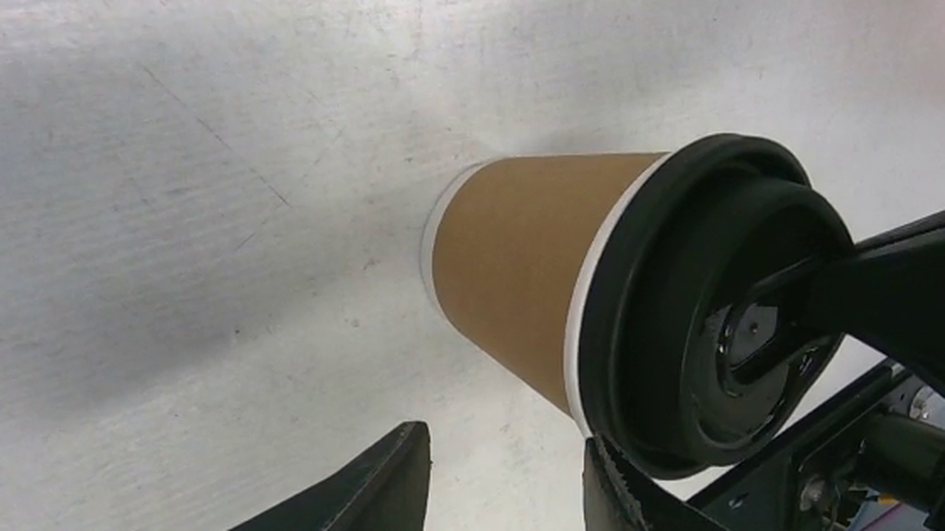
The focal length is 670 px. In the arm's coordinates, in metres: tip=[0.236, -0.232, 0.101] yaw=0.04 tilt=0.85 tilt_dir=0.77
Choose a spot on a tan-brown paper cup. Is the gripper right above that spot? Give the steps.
Tan-brown paper cup: pixel (520, 233)
Spot straight below the gripper: (336, 342)
Error right in the image ≈ 0.029 m
Error up in the image ≈ 0.040 m
Image right, in the arm's axes = (cos(yaw), sin(yaw)) = (cos(0.04), sin(0.04)) = (0.999, 0.040)
Image up, in the arm's axes = (-sin(yaw), cos(yaw)) = (-0.040, 0.999)
Move = error right × image right + error up × image up = 0.029 × (0.999, 0.040) + 0.040 × (-0.040, 0.999) = (0.027, 0.041) m
New position = tip + move = (0.236, -0.232) + (0.027, 0.041) = (0.263, -0.191) m
Length of the move = √(0.027² + 0.041²) = 0.049 m
Lined up (within 0.02 m)? 0.049 ≥ 0.02, so no
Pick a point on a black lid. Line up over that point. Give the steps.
Black lid: pixel (729, 214)
Spot straight below the gripper: (336, 342)
Error right in the image ≈ 0.045 m
Error up in the image ≈ 0.049 m
Image right, in the arm's axes = (cos(yaw), sin(yaw)) = (cos(0.04), sin(0.04)) = (0.999, 0.040)
Image up, in the arm's axes = (-sin(yaw), cos(yaw)) = (-0.040, 0.999)
Move = error right × image right + error up × image up = 0.045 × (0.999, 0.040) + 0.049 × (-0.040, 0.999) = (0.043, 0.051) m
New position = tip + move = (0.236, -0.232) + (0.043, 0.051) = (0.279, -0.181) m
Length of the move = √(0.043² + 0.051²) = 0.067 m
Lined up to begin with (within 0.02 m)? 0.067 ≥ 0.02, so no
